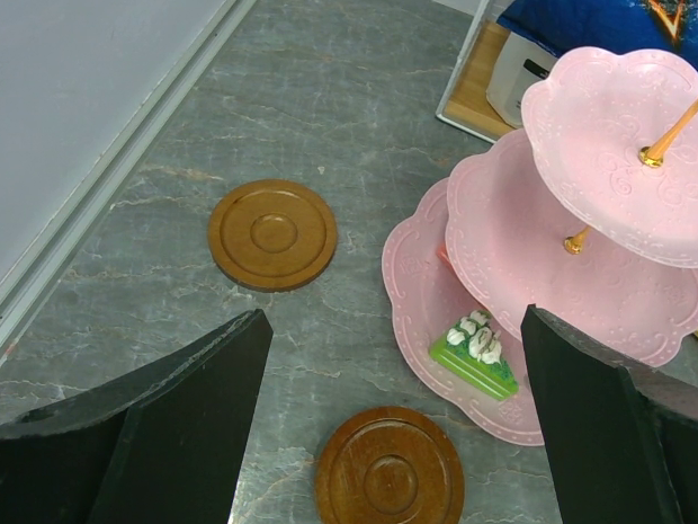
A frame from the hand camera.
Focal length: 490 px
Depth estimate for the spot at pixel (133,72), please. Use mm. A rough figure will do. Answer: The camera sees the spot at pixel (133,72) at a depth of 508 mm.
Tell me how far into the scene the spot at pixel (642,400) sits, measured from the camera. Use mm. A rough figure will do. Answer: In camera coordinates, the spot at pixel (642,400) has a depth of 76 mm.
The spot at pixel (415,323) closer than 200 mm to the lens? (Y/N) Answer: N.
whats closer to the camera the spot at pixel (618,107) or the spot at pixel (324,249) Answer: Between the spot at pixel (618,107) and the spot at pixel (324,249), the one that comes first in depth is the spot at pixel (618,107).
